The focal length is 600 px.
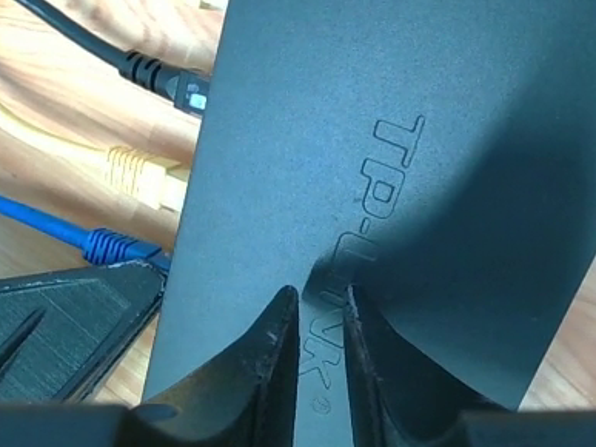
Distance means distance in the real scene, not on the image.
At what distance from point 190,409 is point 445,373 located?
0.039 metres

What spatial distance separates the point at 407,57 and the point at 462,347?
0.069 m

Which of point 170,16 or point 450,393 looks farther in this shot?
point 170,16

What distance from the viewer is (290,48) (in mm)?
136

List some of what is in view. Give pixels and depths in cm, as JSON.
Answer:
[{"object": "blue plug", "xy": [119, 247], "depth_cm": 19.0}]

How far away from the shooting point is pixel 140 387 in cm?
22.2

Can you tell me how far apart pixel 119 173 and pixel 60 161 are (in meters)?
0.036

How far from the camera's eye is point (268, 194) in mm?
149

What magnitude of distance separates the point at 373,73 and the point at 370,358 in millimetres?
65

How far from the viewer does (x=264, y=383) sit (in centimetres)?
8.6

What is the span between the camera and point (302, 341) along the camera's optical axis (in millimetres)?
157

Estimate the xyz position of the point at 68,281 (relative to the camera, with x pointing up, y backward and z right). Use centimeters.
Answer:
(-1.7, -18.1, -6.8)

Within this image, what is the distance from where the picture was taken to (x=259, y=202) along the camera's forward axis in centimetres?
15.0

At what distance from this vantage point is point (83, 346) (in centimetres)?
17.9

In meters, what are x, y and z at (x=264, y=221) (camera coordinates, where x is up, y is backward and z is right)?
(0.001, -0.151, -0.008)

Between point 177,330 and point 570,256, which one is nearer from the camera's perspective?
point 570,256

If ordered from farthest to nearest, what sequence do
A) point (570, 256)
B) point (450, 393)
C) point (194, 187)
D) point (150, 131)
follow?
point (150, 131) → point (194, 187) → point (570, 256) → point (450, 393)

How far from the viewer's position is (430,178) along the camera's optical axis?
0.133 meters
